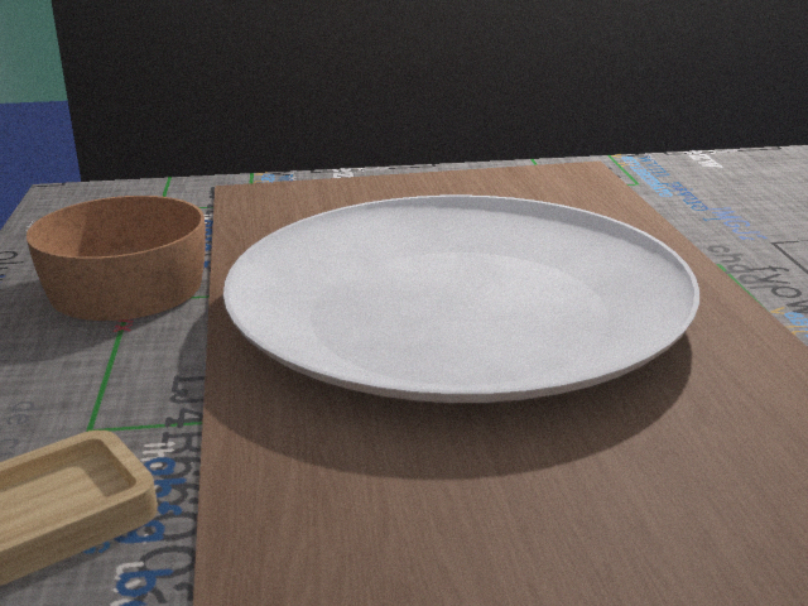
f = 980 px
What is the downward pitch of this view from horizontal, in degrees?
roughly 26°
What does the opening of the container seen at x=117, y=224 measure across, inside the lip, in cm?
roughly 9.9 cm
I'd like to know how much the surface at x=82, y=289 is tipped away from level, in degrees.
roughly 82°
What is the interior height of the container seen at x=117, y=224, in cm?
roughly 3.5 cm
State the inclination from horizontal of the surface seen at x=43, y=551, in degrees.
roughly 90°
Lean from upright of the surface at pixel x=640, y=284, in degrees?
roughly 68°
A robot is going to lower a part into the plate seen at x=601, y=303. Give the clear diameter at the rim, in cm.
roughly 25.8 cm
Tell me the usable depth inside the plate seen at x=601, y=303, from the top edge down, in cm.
roughly 2.3 cm
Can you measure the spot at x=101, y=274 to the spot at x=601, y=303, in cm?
roughly 28.5 cm
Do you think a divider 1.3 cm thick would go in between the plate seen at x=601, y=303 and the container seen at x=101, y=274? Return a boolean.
true
